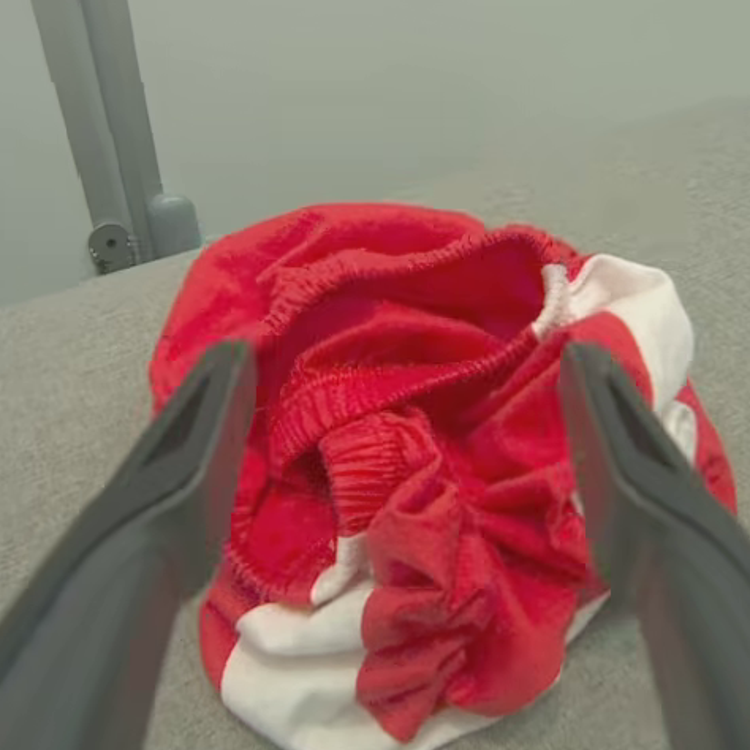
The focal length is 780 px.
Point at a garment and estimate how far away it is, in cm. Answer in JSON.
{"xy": [407, 590], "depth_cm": 16.9}
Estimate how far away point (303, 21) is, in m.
0.680
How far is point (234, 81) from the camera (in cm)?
67.7
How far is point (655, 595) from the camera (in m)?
0.074
